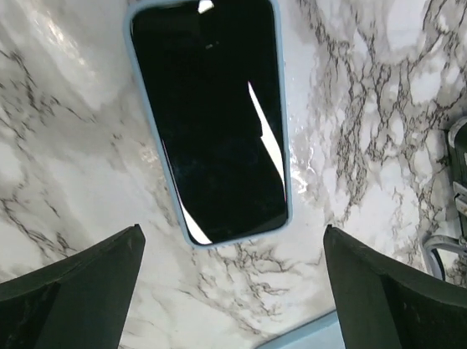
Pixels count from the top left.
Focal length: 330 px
How far does the hand have to reach forward to get level with the light blue phone case near (146, 3)? Answer in cm. Leave out the unit.
Answer:
7.6
Exercise: find the lateral displacement from the fingertips to the light blue phone case near (146, 3). Answer in cm. Leave out the unit. Positive means right.
Answer:
-3.8
